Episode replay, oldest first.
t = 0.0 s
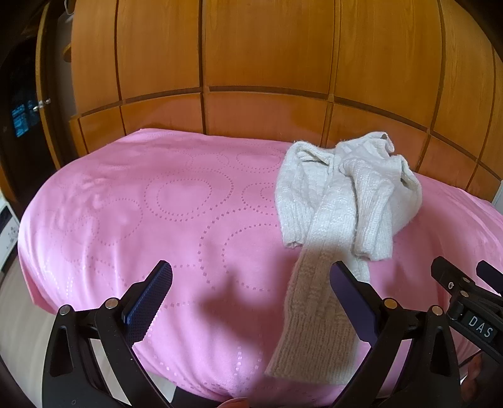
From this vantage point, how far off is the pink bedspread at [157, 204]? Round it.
11 in
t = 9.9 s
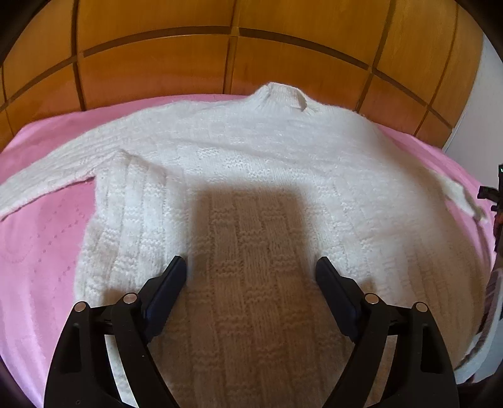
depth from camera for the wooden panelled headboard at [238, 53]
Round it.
12 in
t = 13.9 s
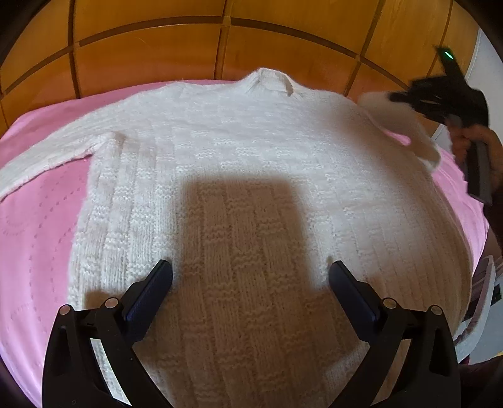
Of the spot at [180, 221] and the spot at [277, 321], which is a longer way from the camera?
the spot at [180, 221]
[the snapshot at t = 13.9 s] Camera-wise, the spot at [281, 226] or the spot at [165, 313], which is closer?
the spot at [165, 313]
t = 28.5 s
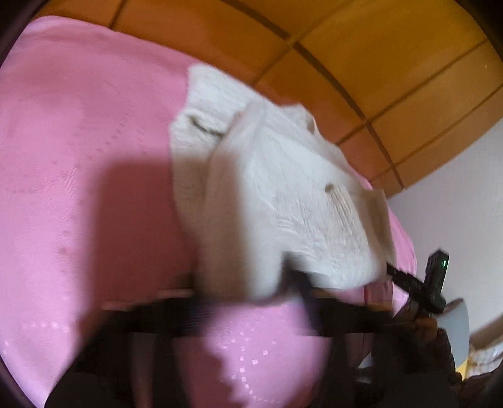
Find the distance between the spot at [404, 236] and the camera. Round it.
28 in
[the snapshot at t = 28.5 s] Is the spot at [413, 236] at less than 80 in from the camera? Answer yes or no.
yes
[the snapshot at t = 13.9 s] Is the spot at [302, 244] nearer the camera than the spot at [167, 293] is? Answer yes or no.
no
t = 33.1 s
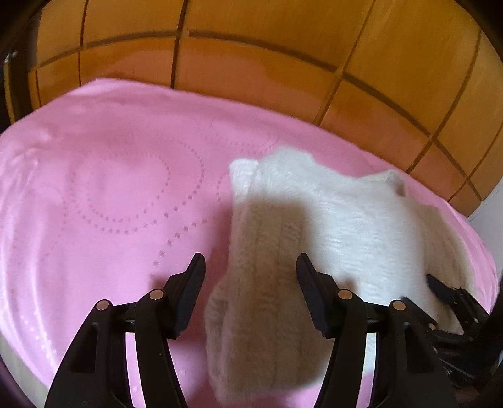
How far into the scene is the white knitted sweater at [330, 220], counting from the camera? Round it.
6 in
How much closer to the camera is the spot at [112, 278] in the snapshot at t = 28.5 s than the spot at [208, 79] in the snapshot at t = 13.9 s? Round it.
11 in
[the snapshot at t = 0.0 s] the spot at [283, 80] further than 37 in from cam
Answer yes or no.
no
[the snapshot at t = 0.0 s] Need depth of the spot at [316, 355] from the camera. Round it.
4 in
